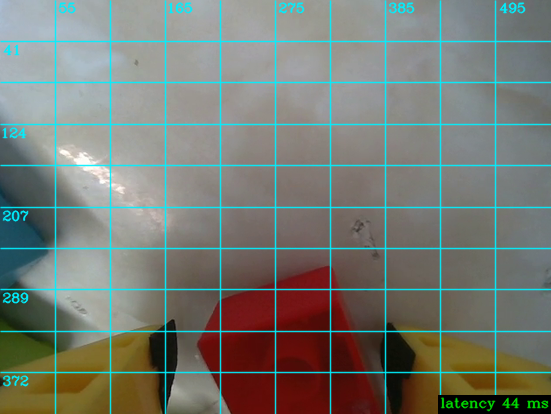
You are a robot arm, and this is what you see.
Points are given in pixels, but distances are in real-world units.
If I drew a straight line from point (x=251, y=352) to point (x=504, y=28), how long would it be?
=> That's roughly 9.1 cm.
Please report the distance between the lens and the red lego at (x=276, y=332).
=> 7.4 cm from the camera.
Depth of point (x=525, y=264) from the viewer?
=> Estimated at 8.7 cm.
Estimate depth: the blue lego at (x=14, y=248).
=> 8.4 cm or so.
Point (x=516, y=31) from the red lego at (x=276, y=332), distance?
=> That's roughly 8.4 cm.
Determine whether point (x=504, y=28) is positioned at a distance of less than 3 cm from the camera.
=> no
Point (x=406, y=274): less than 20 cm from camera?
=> yes
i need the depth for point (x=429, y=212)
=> Close to 8.6 cm.
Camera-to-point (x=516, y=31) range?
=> Somewhere near 7.5 cm.
